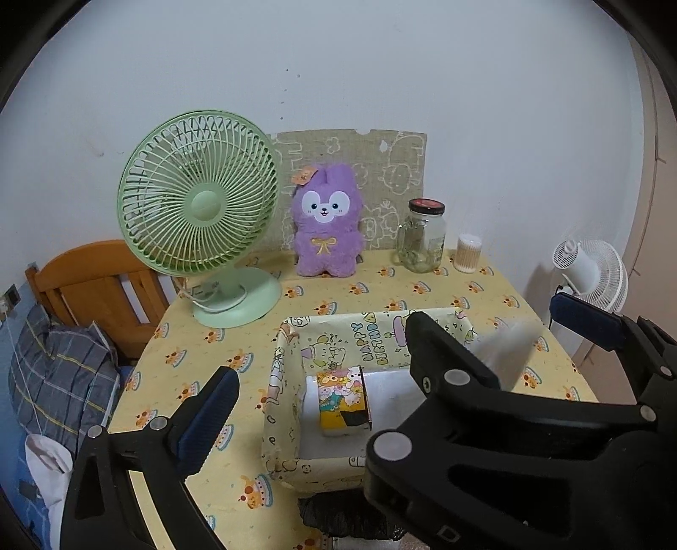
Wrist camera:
**Question:** Give me the range from the camera to the spot at pixel 345,509.
**Answer:** Approximately 0.157 m.

**Question:** Compare the depth of the spot at pixel 449,150 and the spot at pixel 281,316. Which is farther?
**Answer:** The spot at pixel 449,150 is deeper.

**Question:** When you look at this photo, can you tell me which of the two, the spot at pixel 543,269 or the spot at pixel 418,277, is positioned farther away from the camera that took it?
**Answer:** The more distant is the spot at pixel 543,269.

**Question:** Along the viewing direction, how far away is the spot at pixel 504,232?
**Answer:** Estimated at 0.605 m.

**Question:** What is the depth value of the spot at pixel 368,509?
**Answer:** 0.155 m or so.

**Question:** If you stretched a string from the spot at pixel 504,232 straight to the spot at pixel 368,509, how long would it be?
**Answer:** About 0.710 m, straight-line.

